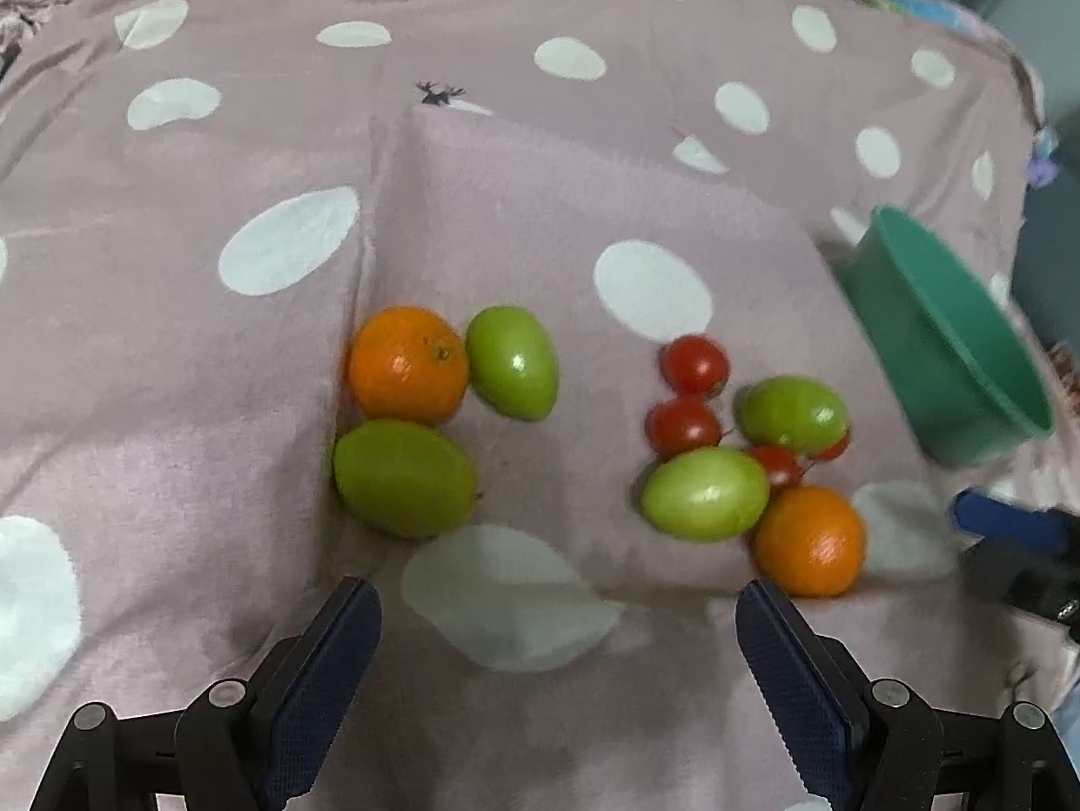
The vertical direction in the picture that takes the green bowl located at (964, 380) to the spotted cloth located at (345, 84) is up.
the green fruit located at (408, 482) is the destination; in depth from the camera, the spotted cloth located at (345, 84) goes closer
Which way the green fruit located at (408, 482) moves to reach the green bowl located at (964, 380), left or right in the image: right.
